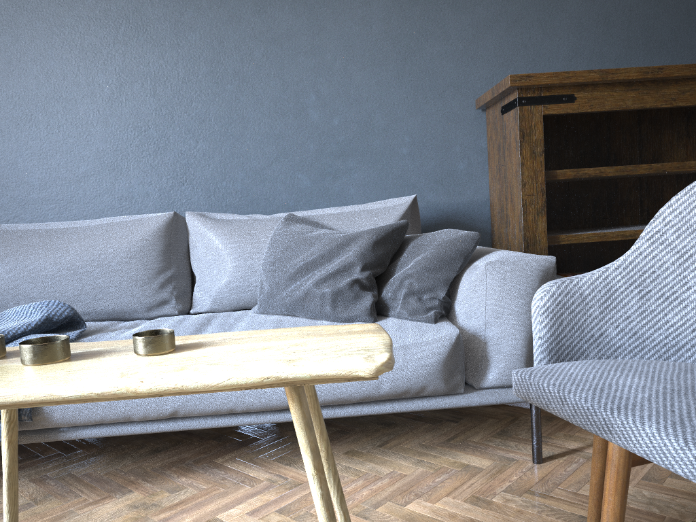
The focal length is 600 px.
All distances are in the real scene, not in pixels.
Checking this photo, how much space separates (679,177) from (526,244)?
0.90 meters

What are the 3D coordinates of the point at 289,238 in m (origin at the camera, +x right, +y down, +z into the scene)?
(-0.19, -0.10, 1.98)

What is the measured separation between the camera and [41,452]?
207 cm

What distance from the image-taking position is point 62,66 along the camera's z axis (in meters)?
2.41

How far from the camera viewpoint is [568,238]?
7.11 feet

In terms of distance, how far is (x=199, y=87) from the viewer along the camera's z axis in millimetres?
2441

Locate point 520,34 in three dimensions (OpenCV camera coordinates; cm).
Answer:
(71, -97, 248)

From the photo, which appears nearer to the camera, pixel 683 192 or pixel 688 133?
pixel 683 192

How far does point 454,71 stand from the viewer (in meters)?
2.48

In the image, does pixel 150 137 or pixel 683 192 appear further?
pixel 150 137

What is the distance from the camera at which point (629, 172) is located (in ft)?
7.07

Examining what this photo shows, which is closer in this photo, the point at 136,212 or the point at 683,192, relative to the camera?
the point at 683,192

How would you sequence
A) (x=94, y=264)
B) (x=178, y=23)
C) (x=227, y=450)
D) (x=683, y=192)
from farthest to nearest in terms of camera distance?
(x=178, y=23), (x=94, y=264), (x=227, y=450), (x=683, y=192)

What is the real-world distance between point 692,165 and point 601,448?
1385mm

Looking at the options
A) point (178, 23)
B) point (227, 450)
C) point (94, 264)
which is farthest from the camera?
point (178, 23)

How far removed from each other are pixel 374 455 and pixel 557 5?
1934 mm

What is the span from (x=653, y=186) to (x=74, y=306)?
2.32 meters

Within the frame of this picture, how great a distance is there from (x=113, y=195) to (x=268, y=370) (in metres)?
1.93

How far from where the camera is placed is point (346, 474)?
5.67 feet

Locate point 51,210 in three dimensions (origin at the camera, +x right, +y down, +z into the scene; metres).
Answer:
(-1.21, -0.25, 2.46)

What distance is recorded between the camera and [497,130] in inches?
91.9

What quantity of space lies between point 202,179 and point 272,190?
0.94 ft

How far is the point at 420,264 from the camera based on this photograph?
1.79 metres
